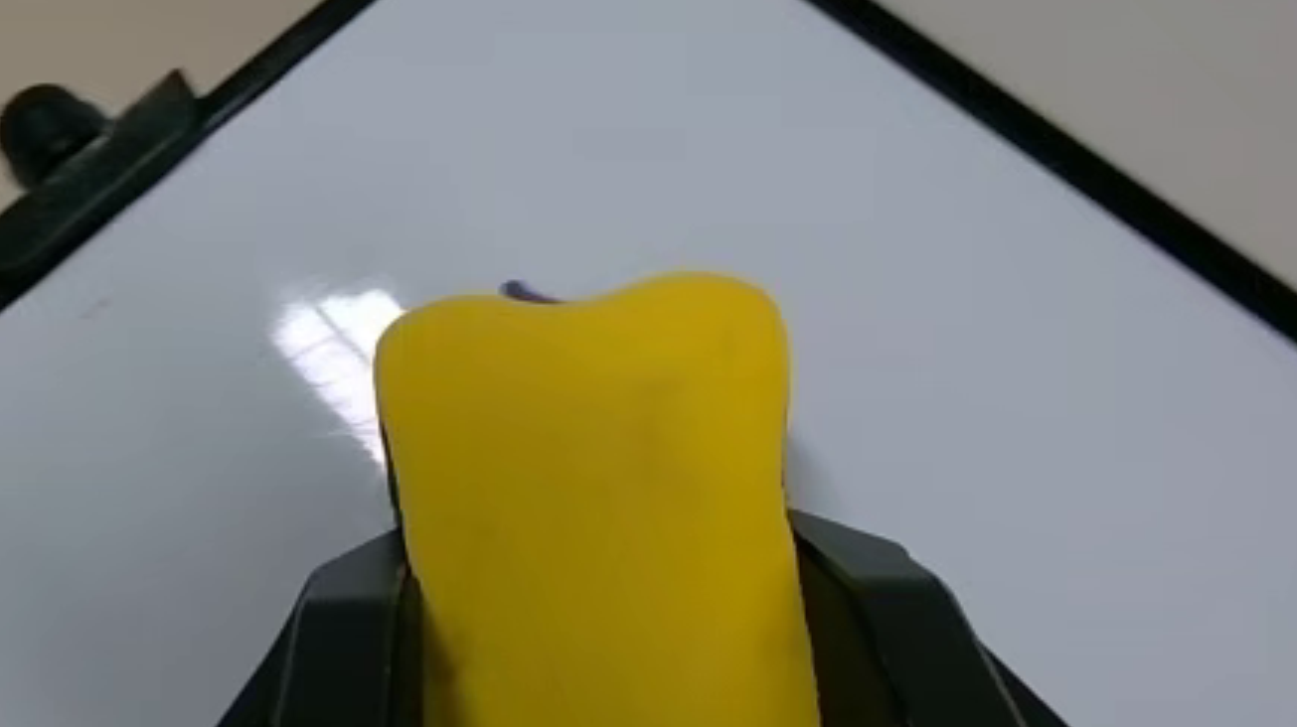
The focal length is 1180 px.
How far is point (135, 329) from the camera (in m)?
0.129
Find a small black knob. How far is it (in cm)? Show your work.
Pixel: (49, 126)
Endpoints: (5, 157), (77, 99)
Span in the image = sqrt((77 - 5)^2 + (157 - 99)^2) = 92 px
True span: about 1.1 cm
Distance from the camera = focal length * true span / span in the image = 1180 * 1.1 / 92 = 14.1 cm
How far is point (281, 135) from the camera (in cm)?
13.5
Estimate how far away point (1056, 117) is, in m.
0.130
